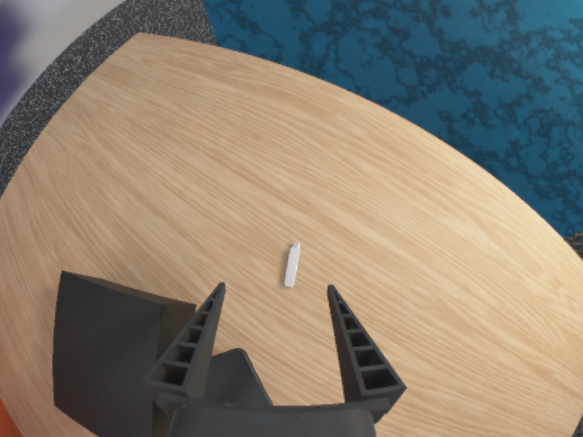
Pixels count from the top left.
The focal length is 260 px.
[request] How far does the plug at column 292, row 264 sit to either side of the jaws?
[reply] 1.6 centimetres to the right
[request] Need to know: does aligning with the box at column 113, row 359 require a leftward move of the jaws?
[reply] Yes
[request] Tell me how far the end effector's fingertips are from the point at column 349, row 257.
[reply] 13.2 centimetres
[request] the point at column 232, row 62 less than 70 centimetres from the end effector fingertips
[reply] Yes
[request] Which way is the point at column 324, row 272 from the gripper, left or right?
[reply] Right
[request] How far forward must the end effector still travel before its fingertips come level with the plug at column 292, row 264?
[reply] 9.3 centimetres
